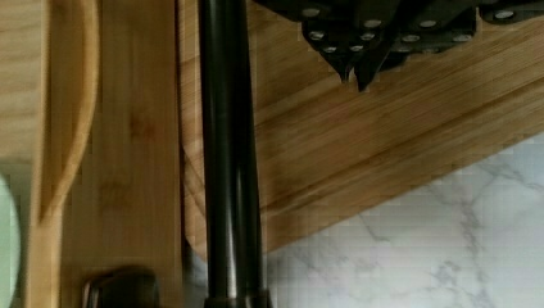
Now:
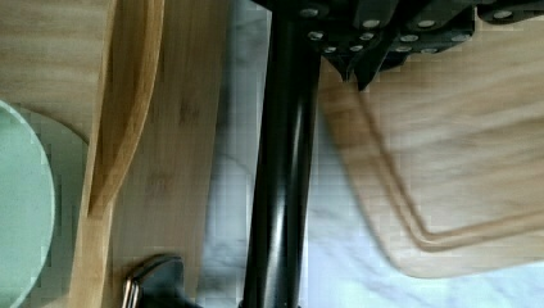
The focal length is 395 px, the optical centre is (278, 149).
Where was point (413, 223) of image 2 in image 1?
hidden
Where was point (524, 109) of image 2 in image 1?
[295, 96]
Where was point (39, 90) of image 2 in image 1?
out of view
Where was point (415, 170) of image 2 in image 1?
hidden
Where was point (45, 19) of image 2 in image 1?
out of view
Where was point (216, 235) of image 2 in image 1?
hidden
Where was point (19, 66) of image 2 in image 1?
out of view
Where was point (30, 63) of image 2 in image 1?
out of view
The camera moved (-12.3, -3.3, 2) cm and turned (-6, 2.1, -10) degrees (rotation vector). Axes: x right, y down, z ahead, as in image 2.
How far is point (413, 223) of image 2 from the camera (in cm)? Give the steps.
In image 1: hidden, so can't triangulate
Estimated depth: about 21.5 cm
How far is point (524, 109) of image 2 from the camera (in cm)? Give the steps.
In image 1: (295, 96)
Lens distortion: small
Corrected for the turn = (295, 96) rotated by (6, -2.1, 10) degrees = (294, 56)
Parallax in x = 294 - 524 = -230 px
Pixels from centre = 294 - 278 = 16 px
Depth = (focal length * move right - pixels from centre * move ahead) / parallax = (395 * (-12.3) - 16 * 2) / (-230) = (-4858.5 - 32) / (-230) = -4890.5 / (-230) = 21.3 cm
